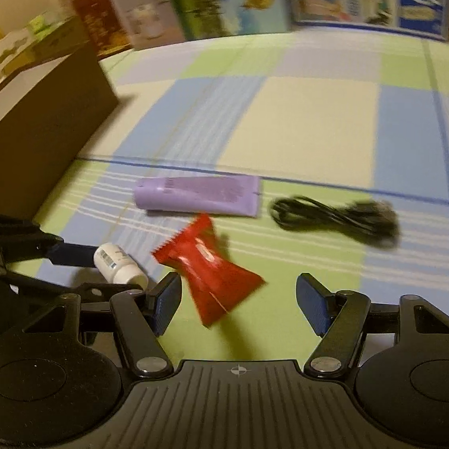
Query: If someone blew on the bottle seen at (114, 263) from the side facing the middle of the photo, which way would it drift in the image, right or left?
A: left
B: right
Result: A
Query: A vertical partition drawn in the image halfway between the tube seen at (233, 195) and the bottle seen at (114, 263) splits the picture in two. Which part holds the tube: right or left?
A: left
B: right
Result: B
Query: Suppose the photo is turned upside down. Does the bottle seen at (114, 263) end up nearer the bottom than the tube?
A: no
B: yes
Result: A
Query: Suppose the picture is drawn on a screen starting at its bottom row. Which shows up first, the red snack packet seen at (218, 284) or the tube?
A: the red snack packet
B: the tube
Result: A
